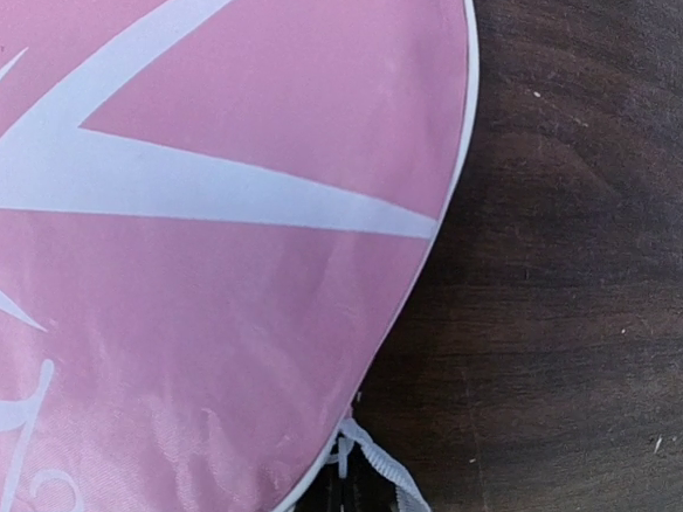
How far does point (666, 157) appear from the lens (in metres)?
0.09

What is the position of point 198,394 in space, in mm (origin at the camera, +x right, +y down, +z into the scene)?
(-34, 33, 87)

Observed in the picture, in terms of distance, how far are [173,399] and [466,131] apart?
9.7cm

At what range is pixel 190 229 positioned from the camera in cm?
8.7

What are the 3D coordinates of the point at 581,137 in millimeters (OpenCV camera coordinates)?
(66, -33, 92)

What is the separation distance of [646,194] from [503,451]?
0.279ft

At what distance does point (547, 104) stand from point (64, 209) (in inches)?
5.17

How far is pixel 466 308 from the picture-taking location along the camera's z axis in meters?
0.09

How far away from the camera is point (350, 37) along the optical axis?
0.282 feet

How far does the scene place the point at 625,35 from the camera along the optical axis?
9.1cm

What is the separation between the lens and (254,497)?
0.09 m

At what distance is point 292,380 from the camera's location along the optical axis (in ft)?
0.29

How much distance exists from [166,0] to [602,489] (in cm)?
19.7

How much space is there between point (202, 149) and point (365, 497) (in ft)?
0.28

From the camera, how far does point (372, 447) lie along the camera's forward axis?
0.300 ft

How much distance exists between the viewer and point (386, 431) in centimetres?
9.4

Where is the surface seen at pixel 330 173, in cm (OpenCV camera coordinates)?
(-0.2, -1.8, 8.7)

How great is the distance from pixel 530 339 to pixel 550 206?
35mm
